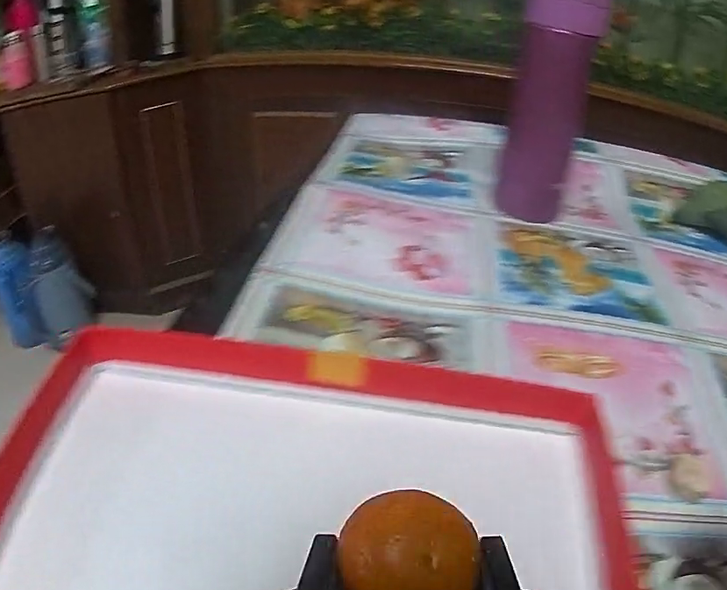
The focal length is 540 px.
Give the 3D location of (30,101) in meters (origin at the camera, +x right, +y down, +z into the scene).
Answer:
(-0.921, -0.590, 1.239)

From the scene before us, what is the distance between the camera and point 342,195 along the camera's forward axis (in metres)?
0.467

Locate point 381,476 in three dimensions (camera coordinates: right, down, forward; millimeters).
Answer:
(8, 79, 227)

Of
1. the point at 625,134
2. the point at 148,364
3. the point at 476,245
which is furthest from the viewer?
the point at 625,134

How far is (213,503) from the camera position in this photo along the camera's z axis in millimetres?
209

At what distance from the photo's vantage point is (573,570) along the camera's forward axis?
0.626 ft

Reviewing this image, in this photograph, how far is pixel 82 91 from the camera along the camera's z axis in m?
1.214

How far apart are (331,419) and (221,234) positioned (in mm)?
1447

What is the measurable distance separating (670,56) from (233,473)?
1459 mm

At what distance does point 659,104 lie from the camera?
1.162m

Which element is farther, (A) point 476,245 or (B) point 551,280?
(A) point 476,245

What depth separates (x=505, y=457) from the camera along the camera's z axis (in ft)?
0.787

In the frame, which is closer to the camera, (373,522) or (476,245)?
(373,522)

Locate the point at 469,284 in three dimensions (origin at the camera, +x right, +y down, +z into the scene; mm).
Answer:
(74, -8, 375)

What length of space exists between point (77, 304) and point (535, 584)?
1557mm

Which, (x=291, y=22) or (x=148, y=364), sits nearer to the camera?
(x=148, y=364)

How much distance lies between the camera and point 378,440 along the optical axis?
244 mm

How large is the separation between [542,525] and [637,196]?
0.439 metres

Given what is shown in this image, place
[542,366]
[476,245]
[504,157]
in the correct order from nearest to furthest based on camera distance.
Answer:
1. [542,366]
2. [476,245]
3. [504,157]

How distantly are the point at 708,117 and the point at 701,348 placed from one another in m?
1.170

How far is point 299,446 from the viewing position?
23.7 centimetres

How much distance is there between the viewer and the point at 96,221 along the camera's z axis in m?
1.449

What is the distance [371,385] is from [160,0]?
149.5 centimetres
